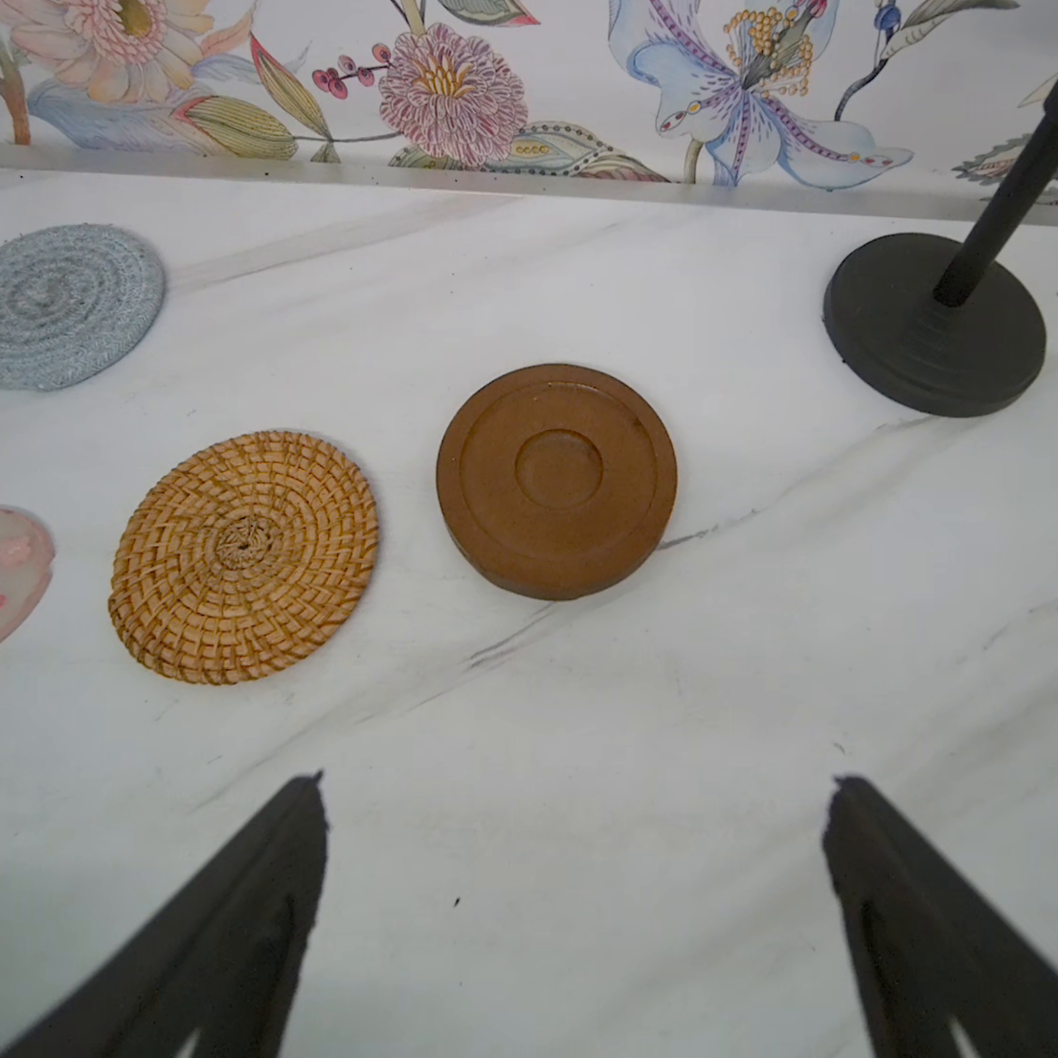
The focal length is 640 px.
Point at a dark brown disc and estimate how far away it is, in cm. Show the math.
Position in the image: (554, 457)
Edges: (451, 533), (664, 427)
Size in the image = sqrt((664 - 451)^2 + (533 - 427)^2) = 238 px
Actual size ≈ 10.8 cm
Depth = focal length * actual size / size in the image = 640 * 10.8 / 238 = 29.0 cm
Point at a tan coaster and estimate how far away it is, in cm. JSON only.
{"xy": [248, 545], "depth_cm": 27.3}
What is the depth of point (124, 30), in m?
0.37
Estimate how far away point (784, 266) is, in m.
0.38
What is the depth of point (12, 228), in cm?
36.5
